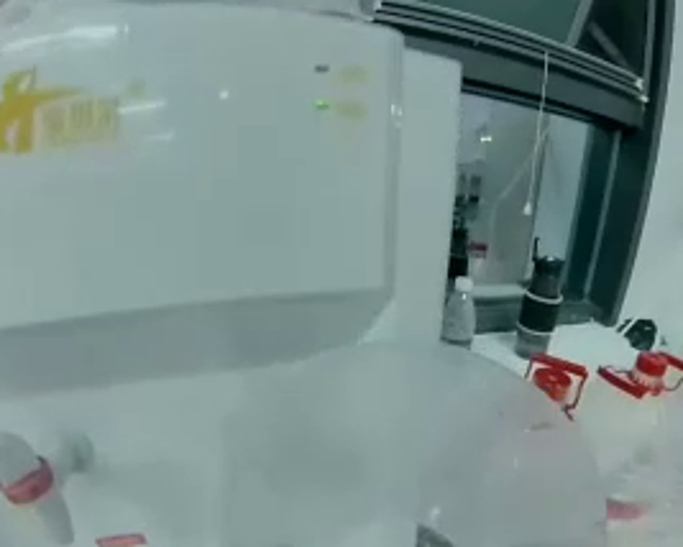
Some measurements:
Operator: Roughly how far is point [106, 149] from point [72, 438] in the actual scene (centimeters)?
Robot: 12.5 centimeters
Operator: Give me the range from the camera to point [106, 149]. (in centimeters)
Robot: 12.4 centimeters
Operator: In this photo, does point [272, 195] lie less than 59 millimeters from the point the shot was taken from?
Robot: no
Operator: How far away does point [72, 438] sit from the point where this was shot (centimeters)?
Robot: 15.2 centimeters
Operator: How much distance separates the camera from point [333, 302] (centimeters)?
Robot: 16.5 centimeters
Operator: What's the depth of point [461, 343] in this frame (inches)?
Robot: 27.0 inches
